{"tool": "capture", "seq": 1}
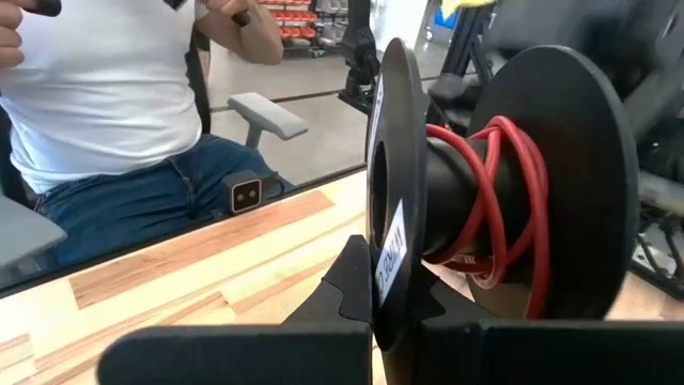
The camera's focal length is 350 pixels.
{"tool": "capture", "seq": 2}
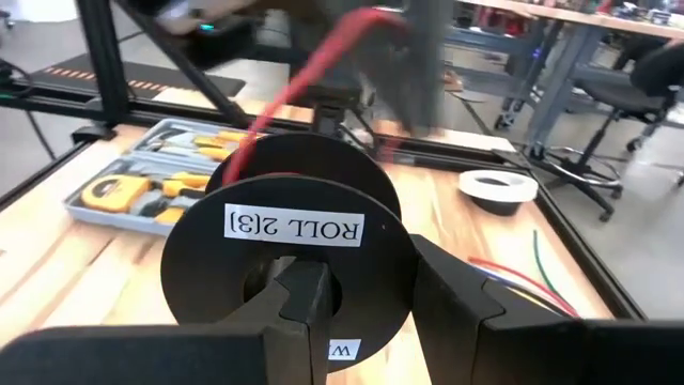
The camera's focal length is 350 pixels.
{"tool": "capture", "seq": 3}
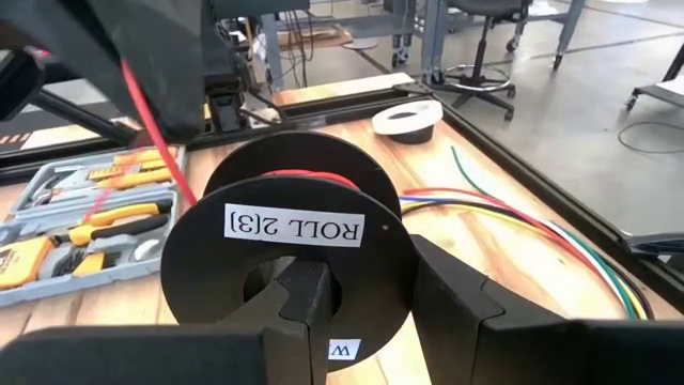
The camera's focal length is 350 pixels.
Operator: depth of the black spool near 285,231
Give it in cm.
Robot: about 8.3 cm
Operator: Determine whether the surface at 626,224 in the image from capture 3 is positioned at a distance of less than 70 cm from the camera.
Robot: no
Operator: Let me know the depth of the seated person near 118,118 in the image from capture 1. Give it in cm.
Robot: about 64.2 cm
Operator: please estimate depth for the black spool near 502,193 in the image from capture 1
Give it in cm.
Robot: about 9.9 cm
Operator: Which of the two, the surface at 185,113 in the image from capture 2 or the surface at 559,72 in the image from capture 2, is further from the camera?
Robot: the surface at 559,72 in the image from capture 2
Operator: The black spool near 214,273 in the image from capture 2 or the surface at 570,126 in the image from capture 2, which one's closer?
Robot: the black spool near 214,273 in the image from capture 2
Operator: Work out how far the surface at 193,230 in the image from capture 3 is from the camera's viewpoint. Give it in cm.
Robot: about 8.3 cm
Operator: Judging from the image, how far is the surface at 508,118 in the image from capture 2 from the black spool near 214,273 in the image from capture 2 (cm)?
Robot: about 331.7 cm
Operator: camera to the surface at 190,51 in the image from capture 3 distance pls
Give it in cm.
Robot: about 11.4 cm
